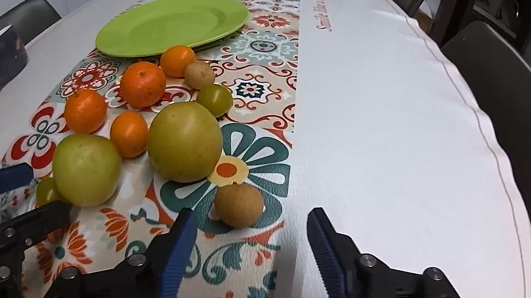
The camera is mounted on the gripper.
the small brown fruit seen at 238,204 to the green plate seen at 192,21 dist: 294 mm
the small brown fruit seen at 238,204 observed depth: 130 mm
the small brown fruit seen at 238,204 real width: 28 mm
